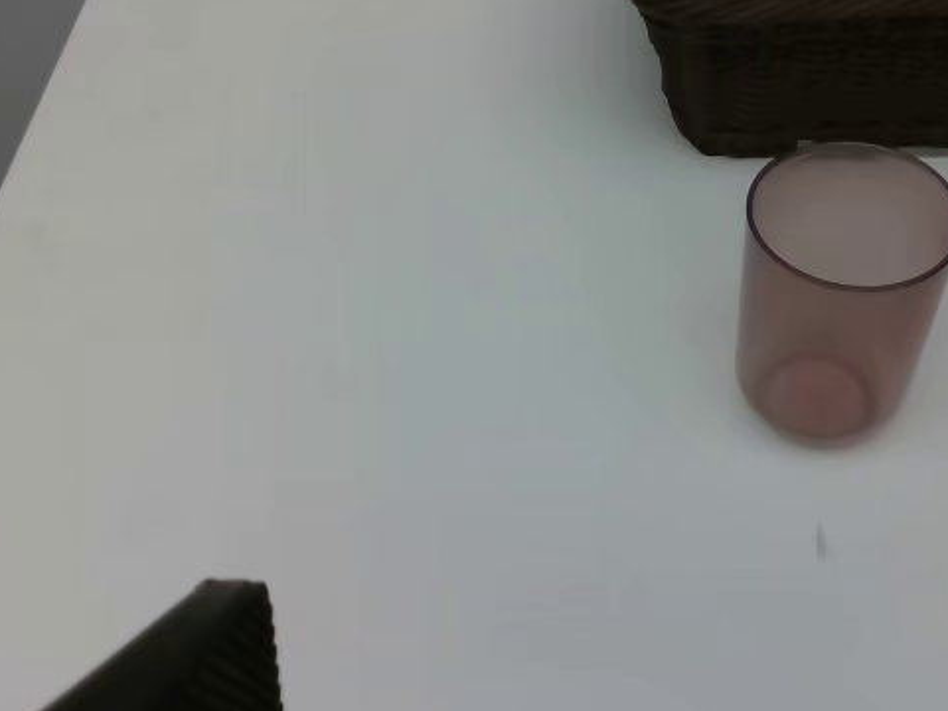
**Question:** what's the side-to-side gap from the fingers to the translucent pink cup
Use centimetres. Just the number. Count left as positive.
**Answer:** -8.5

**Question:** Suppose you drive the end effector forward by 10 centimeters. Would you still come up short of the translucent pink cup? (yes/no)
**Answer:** yes

